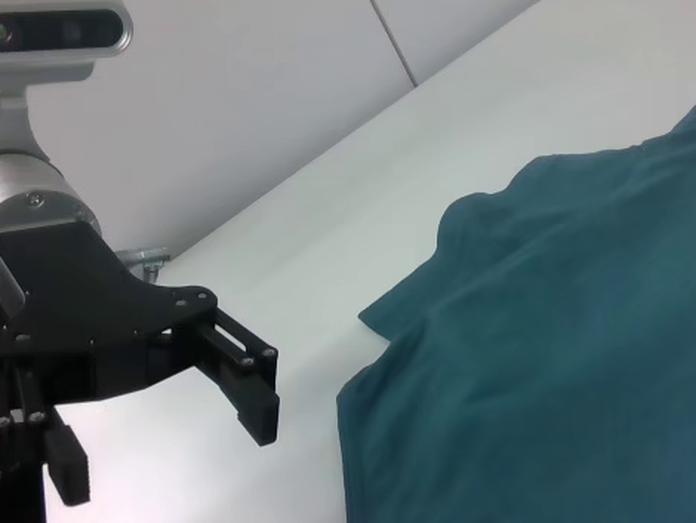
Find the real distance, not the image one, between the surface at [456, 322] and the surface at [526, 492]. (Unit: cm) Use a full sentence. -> A string stretched from the surface at [456, 322] to the surface at [526, 492] would measure 14 centimeters.
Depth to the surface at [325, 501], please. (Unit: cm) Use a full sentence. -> The range from the camera to the surface at [325, 501] is 46 centimeters.
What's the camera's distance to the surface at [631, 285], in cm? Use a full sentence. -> The surface at [631, 285] appears at a camera distance of 46 centimeters.
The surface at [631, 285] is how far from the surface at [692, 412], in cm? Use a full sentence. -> The surface at [631, 285] lies at a distance from the surface at [692, 412] of about 10 centimeters.
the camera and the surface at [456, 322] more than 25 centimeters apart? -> Yes.
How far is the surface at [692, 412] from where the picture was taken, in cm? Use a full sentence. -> The surface at [692, 412] has a depth from the camera of 38 centimeters.
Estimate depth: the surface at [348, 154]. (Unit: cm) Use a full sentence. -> In camera coordinates, the surface at [348, 154] has a depth of 81 centimeters.
